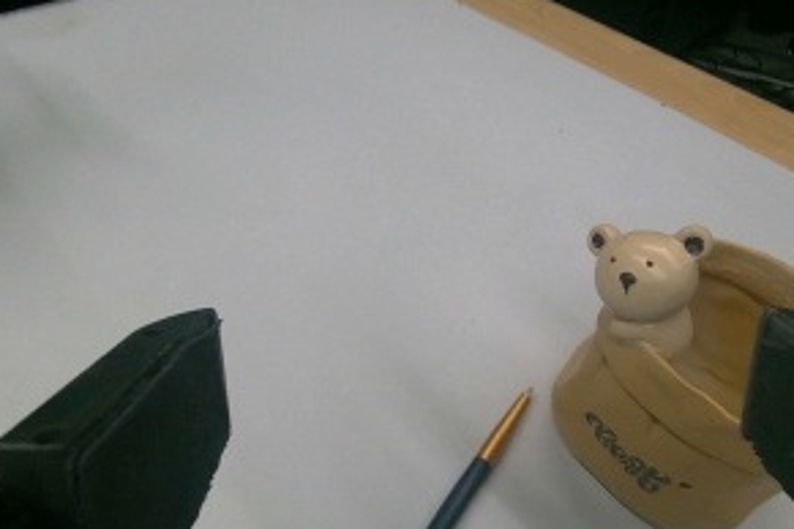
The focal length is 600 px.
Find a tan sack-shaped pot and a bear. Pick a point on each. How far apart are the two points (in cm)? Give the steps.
Tan sack-shaped pot: at (645, 404), depth: about 17.7 cm
Bear: at (645, 260), depth: about 16.0 cm
Gap across the image: about 4.3 cm
Depth gap = 17.7 - 16.0 = 1.7 cm
Distance = sqrt(gap across the image^2 + depth gap^2) = sqrt(4.3^2 + 1.7^2) = 4.6 cm
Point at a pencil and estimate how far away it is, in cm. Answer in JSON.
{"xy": [467, 484], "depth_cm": 21.7}
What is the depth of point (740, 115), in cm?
42.8
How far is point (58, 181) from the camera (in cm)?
32.9
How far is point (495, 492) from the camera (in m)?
0.22
